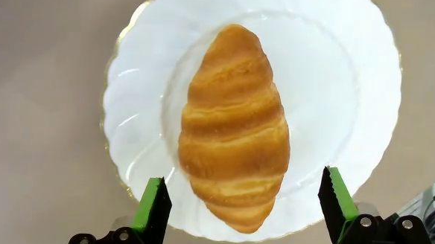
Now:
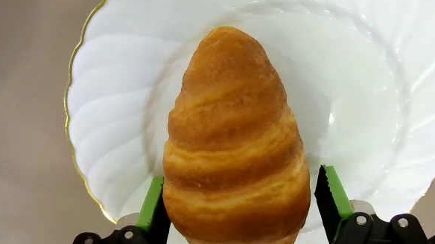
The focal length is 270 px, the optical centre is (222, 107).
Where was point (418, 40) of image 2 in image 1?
[364, 42]
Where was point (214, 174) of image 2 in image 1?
[228, 121]
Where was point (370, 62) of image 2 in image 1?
[329, 57]
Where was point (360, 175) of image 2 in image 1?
[325, 145]
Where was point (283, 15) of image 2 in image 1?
[272, 21]
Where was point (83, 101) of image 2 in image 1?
[121, 71]
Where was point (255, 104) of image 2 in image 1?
[256, 74]
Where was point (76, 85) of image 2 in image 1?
[118, 58]
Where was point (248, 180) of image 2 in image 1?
[251, 125]
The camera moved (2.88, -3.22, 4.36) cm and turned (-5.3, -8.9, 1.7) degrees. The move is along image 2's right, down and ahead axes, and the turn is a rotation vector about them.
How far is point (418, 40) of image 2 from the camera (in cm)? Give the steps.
Match in image 1: (364, 42)
Lens distortion: too large to triangulate
Estimated depth: about 10.7 cm
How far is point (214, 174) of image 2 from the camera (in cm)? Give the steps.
Match in image 1: (228, 121)
Lens distortion: small
Corrected for the turn = (228, 121) rotated by (5.3, 8.9, -1.7) degrees = (271, 95)
Parallax in y = 95 - 174 = -79 px
Pixels from centre = 95 - 107 = -12 px
Depth = (focal length * move down - pixels from centre * move ahead) / parallax = (270 * (-3.22) - (-12) * 4.36) / (-79) = (-869.4 - (-52.32)) / (-79) = -817.08 / (-79) = 10.3 cm
